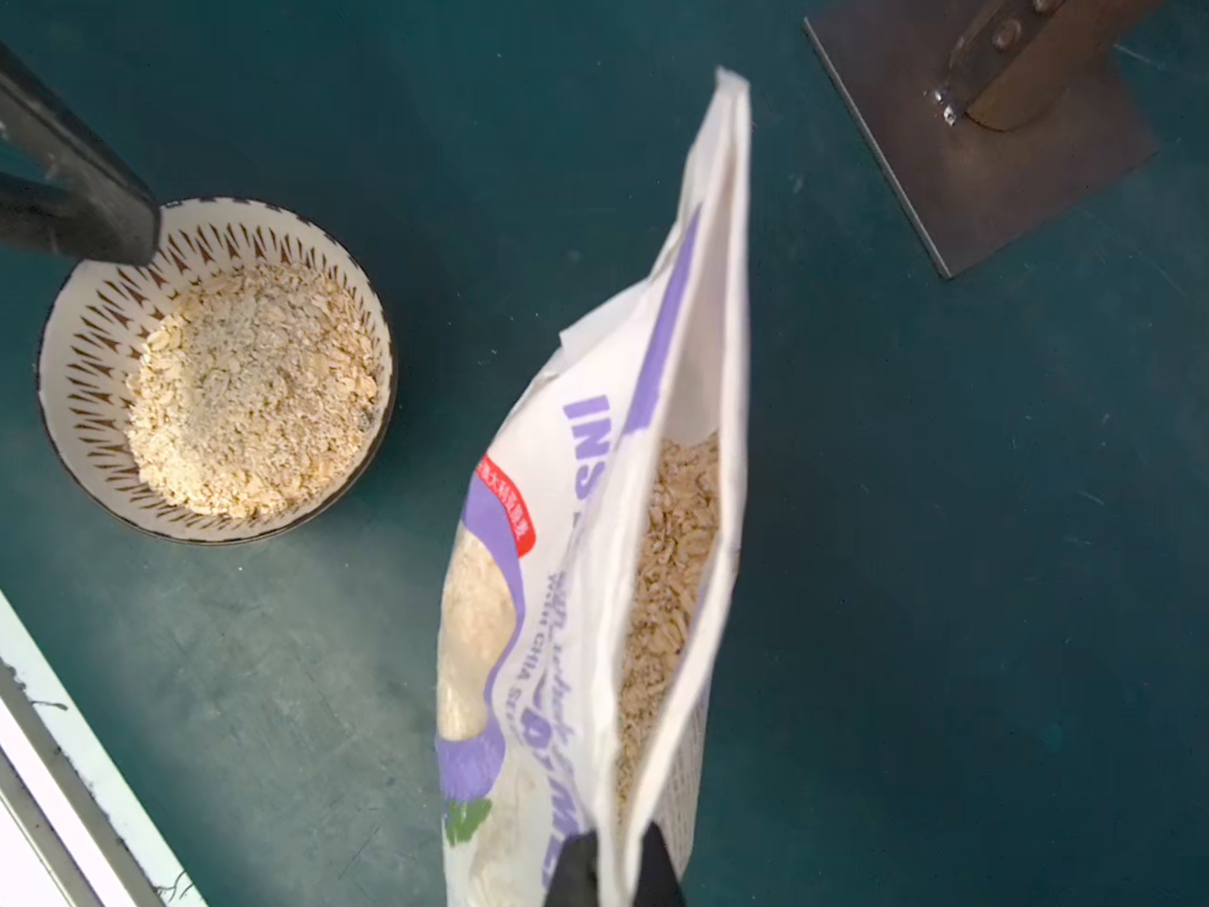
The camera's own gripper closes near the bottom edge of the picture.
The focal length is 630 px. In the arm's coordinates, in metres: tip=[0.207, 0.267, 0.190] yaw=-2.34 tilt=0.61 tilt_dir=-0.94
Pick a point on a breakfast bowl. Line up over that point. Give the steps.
Breakfast bowl: pixel (81, 361)
Where the gripper would land: (537, 712)
Error right in the image: about -0.158 m
Error up in the image: about 0.116 m
Image right, in the arm's axes = (cos(yaw), sin(yaw)) = (cos(-2.34), sin(-2.34)) = (-0.696, -0.718)
Image up, in the arm's axes = (-sin(yaw), cos(yaw)) = (0.718, -0.696)
Move = error right * image right + error up * image up = -0.158 * (-0.696, -0.718) + 0.116 * (0.718, -0.696) = (0.193, 0.033) m
New position = tip + move = (0.207, 0.267) + (0.193, 0.033) = (0.400, 0.300) m
Distance to move = sqrt(0.193^2 + 0.033^2) = 0.196 m
Lined up to begin with (within 0.02 m)? 0.196 >= 0.02, so no
